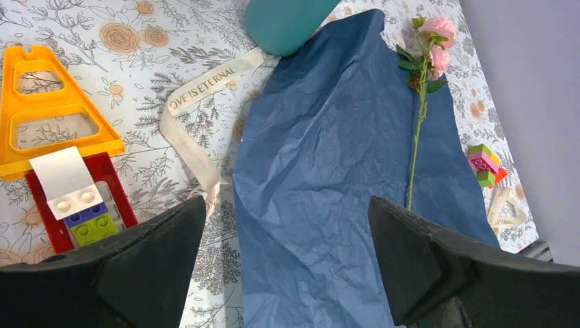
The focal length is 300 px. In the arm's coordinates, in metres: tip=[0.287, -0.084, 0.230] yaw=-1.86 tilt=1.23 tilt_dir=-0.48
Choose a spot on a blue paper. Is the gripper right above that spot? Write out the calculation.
Blue paper: pixel (325, 157)
Spot straight below the gripper: (195, 234)
Error right in the image ≈ 0.172 m
Error up in the image ≈ 0.118 m
Image right, in the arm's axes = (cos(yaw), sin(yaw)) = (cos(-1.86), sin(-1.86)) = (-0.285, -0.958)
Image up, in the arm's axes = (-sin(yaw), cos(yaw)) = (0.958, -0.285)
Move = error right × image right + error up × image up = 0.172 × (-0.285, -0.958) + 0.118 × (0.958, -0.285) = (0.064, -0.198) m
Goal = tip + move = (0.287, -0.084) + (0.064, -0.198) = (0.351, -0.282) m
Distance to move = √(0.064² + (-0.198)²) = 0.208 m
Lined up (within 0.02 m)? 0.208 ≥ 0.02, so no
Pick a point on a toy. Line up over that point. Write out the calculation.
Toy: pixel (35, 106)
Spot straight below the gripper: (195, 234)
Error right in the image ≈ -0.160 m
Error up in the image ≈ 0.105 m
Image right, in the arm's axes = (cos(yaw), sin(yaw)) = (cos(-1.86), sin(-1.86)) = (-0.285, -0.958)
Image up, in the arm's axes = (-sin(yaw), cos(yaw)) = (0.958, -0.285)
Move = error right × image right + error up × image up = -0.160 × (-0.285, -0.958) + 0.105 × (0.958, -0.285) = (0.146, 0.123) m
Goal = tip + move = (0.287, -0.084) + (0.146, 0.123) = (0.433, 0.039) m
Distance to move = √(0.146² + 0.123²) = 0.191 m
Lined up before the move (within 0.02 m)? 0.191 ≥ 0.02, so no
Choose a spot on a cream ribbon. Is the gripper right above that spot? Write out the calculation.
Cream ribbon: pixel (210, 82)
Spot straight below the gripper: (195, 234)
Error right in the image ≈ -0.002 m
Error up in the image ≈ 0.192 m
Image right, in the arm's axes = (cos(yaw), sin(yaw)) = (cos(-1.86), sin(-1.86)) = (-0.285, -0.958)
Image up, in the arm's axes = (-sin(yaw), cos(yaw)) = (0.958, -0.285)
Move = error right × image right + error up × image up = -0.002 × (-0.285, -0.958) + 0.192 × (0.958, -0.285) = (0.185, -0.053) m
Goal = tip + move = (0.287, -0.084) + (0.185, -0.053) = (0.472, -0.137) m
Distance to move = √(0.185² + (-0.053)²) = 0.192 m
Lined up (within 0.02 m)? 0.192 ≥ 0.02, so no
